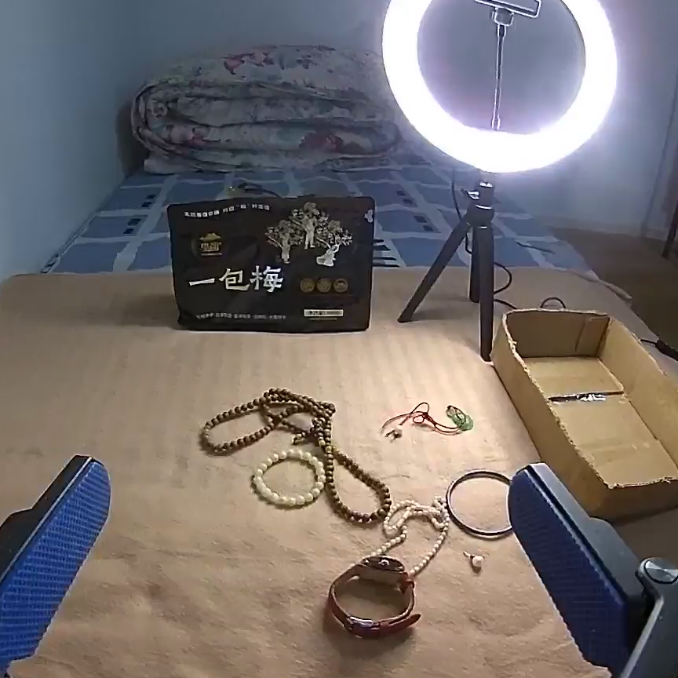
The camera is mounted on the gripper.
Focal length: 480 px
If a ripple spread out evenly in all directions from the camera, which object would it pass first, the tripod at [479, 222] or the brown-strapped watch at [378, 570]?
the brown-strapped watch
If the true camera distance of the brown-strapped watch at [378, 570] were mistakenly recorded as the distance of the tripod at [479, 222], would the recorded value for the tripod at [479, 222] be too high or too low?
too low
